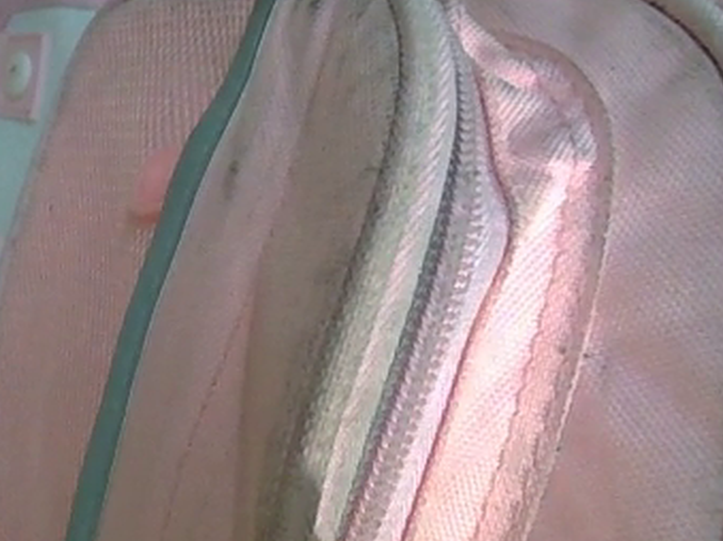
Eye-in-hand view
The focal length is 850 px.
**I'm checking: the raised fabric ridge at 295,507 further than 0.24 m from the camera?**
No

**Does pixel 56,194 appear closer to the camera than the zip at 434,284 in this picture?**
No

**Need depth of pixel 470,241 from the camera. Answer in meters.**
Around 0.121 m

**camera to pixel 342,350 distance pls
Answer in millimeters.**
Around 107 mm

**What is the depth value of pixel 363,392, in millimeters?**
Around 107 mm

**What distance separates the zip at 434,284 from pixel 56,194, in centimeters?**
Around 11.7 cm

